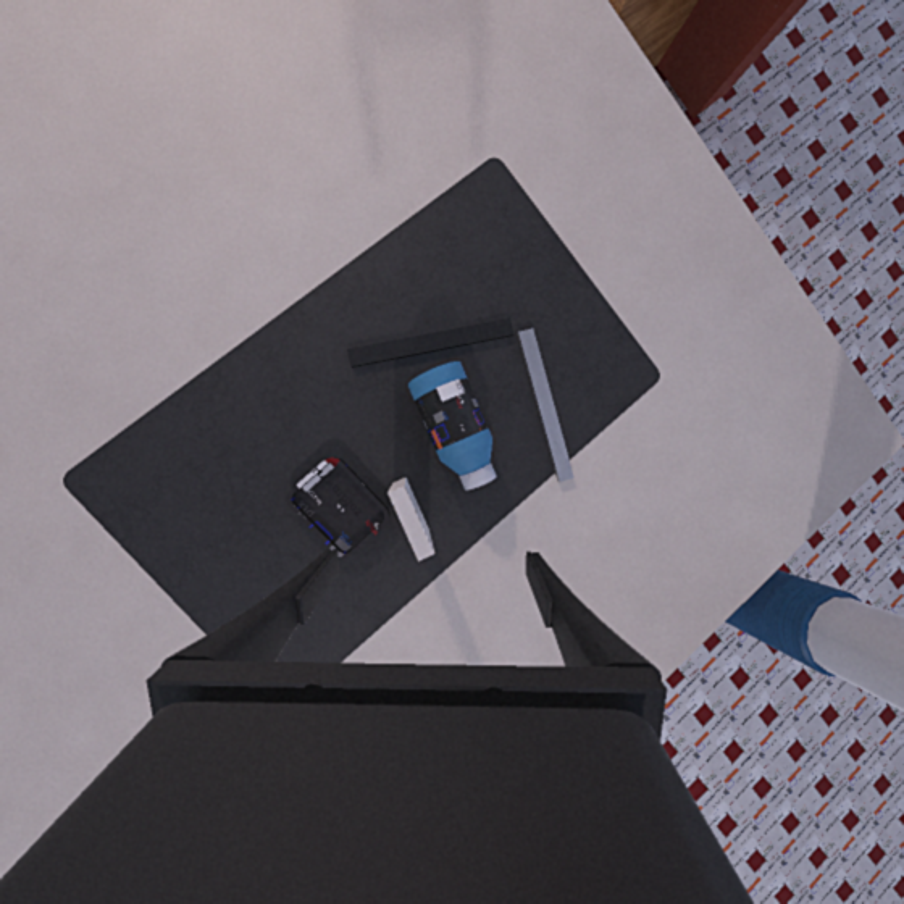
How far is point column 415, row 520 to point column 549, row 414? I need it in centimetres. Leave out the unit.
17.3
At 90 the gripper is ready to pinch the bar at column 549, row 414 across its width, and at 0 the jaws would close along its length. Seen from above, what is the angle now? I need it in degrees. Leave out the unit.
74
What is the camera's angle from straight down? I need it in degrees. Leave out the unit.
7
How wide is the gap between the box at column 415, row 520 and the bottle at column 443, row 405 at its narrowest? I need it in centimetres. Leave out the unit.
3.4
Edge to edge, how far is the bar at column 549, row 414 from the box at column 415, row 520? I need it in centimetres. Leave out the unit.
13.4
